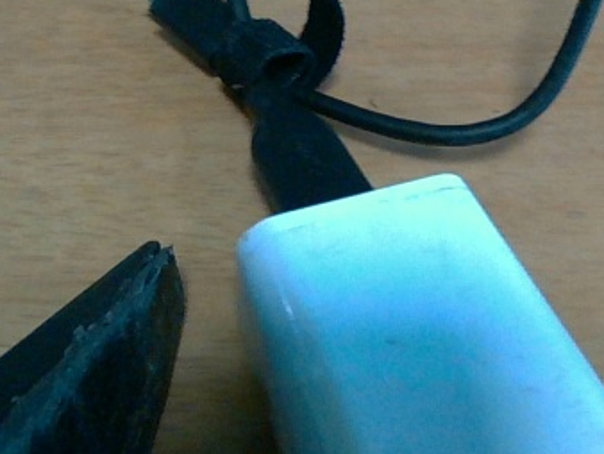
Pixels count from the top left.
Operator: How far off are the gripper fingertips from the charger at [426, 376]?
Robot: 0.8 inches
